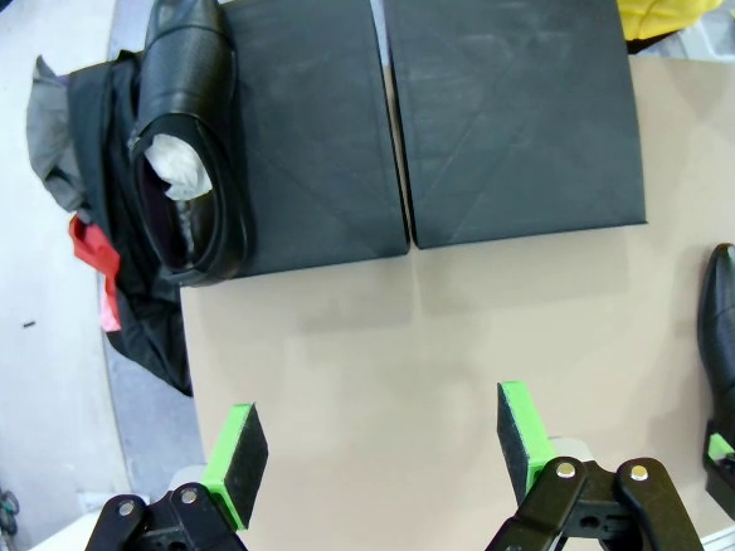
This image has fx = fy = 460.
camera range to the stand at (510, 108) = 352 millimetres
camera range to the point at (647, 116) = 418 millimetres
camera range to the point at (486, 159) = 363 millimetres
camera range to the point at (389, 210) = 378 millimetres
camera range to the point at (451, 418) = 437 millimetres
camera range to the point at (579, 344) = 424 millimetres
